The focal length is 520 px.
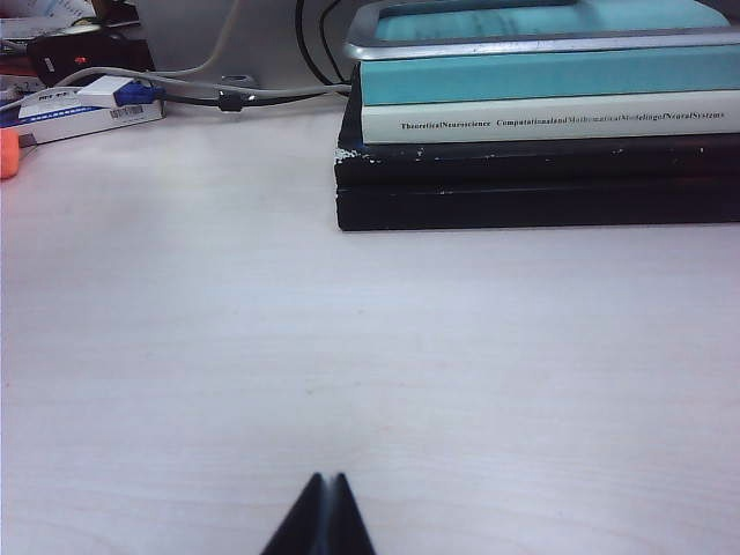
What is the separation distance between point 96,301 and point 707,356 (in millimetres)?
343

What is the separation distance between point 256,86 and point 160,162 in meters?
0.16

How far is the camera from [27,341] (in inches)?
11.82

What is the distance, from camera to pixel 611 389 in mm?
249

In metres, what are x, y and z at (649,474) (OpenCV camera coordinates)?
(0.110, 0.081, 0.214)

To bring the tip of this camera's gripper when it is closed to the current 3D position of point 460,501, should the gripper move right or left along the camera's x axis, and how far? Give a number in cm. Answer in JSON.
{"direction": "right", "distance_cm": 4.2}

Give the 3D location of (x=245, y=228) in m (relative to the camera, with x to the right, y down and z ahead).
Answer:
(-0.095, -0.034, 0.381)

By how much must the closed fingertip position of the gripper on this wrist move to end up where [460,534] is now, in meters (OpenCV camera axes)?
(0.041, 0.061, 0.104)

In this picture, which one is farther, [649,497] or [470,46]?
[470,46]

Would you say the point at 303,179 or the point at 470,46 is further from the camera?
the point at 303,179

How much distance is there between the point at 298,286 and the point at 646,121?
0.807 ft

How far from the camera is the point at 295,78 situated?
56.7 cm

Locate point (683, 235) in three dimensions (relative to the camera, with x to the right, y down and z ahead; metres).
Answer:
(0.199, -0.026, 0.342)

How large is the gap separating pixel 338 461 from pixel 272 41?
46.4cm

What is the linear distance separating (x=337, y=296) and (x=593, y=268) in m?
0.16

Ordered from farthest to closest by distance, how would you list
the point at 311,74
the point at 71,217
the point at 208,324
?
the point at 311,74 → the point at 71,217 → the point at 208,324

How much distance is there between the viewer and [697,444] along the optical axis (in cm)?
22.3

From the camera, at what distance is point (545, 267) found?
32.4cm

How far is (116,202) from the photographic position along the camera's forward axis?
1.391 ft

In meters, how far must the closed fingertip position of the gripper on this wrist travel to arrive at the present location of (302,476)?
0.14

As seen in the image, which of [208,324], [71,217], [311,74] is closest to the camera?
[208,324]

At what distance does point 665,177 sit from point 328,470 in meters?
0.28

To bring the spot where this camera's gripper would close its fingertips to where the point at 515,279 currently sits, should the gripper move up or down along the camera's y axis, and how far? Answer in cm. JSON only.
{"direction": "up", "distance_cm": 3.5}

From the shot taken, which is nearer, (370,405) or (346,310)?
(370,405)

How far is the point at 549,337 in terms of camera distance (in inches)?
10.94

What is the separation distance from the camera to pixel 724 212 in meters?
0.34

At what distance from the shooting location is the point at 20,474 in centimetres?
23.2
